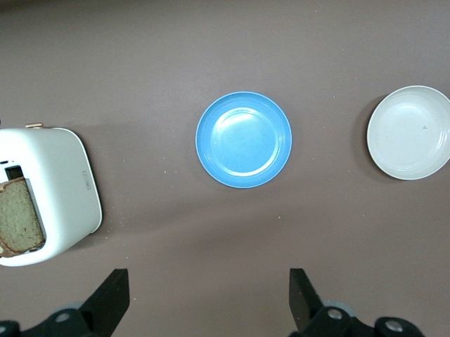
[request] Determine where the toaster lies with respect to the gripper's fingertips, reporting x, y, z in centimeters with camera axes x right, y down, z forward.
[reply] [-28.4, -8.7, 27.5]
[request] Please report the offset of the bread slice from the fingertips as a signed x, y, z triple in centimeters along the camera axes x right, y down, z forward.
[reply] [-30.3, 2.9, 24.6]
